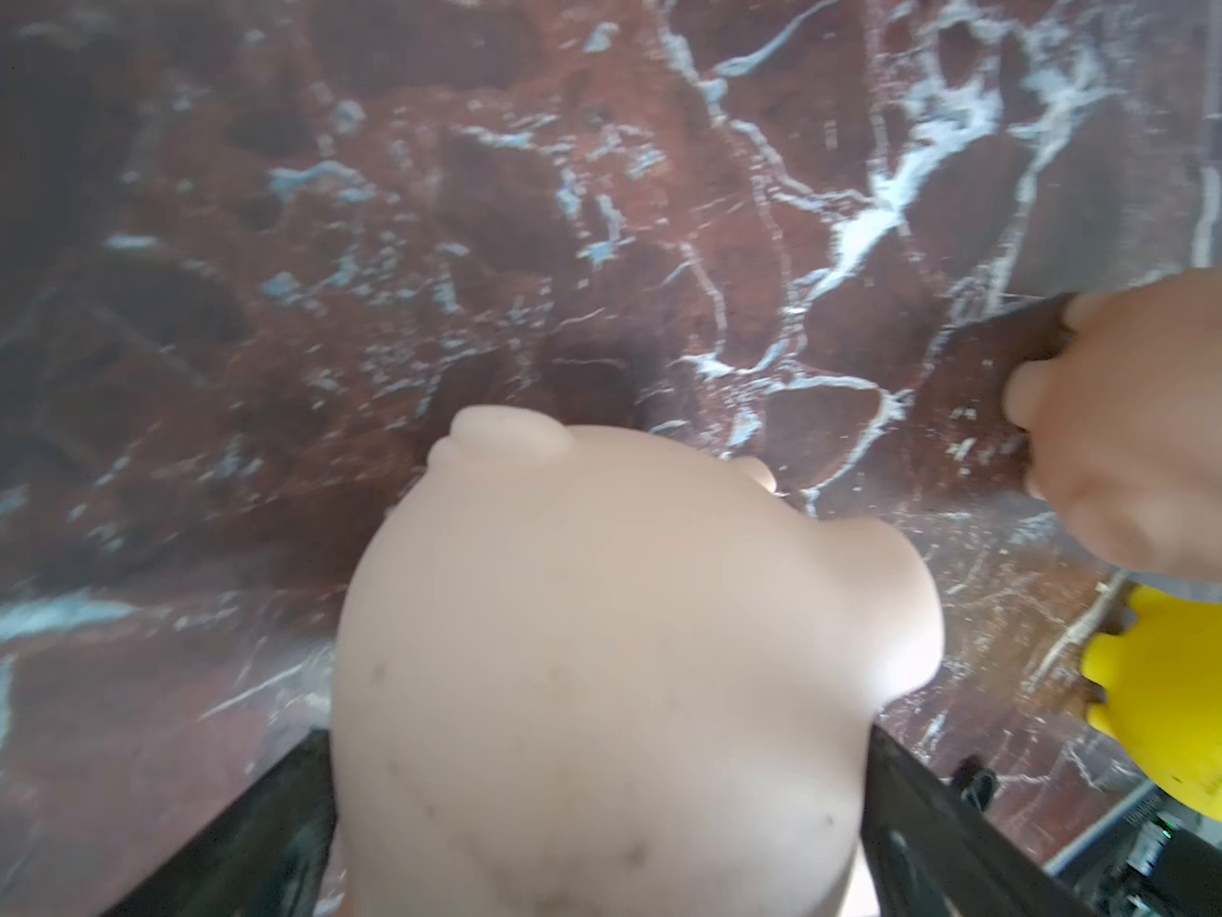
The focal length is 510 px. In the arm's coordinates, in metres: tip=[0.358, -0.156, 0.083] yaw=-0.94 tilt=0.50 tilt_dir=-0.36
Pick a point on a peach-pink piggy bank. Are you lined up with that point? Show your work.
Peach-pink piggy bank: pixel (1171, 415)
Spot straight below the gripper: (499, 592)
Gap right in the picture ~ 0.222 m
Gap up in the picture ~ 0.045 m
Picture right, in the arm's axes = (cos(yaw), sin(yaw)) = (cos(-0.94), sin(-0.94)) = (0.590, -0.808)
Picture up, in the arm's axes = (-sin(yaw), cos(yaw)) = (0.808, 0.590)
Move = gap right * picture right + gap up * picture up = 0.222 * (0.590, -0.808) + 0.045 * (0.808, 0.590) = (0.167, -0.153) m
Target = tip + move = (0.358, -0.156) + (0.167, -0.153) = (0.525, -0.309) m
Length of the move = sqrt(0.167**2 + (-0.153)**2) = 0.226 m
Lined up (within 0.02 m)? 0.226 >= 0.02, so no
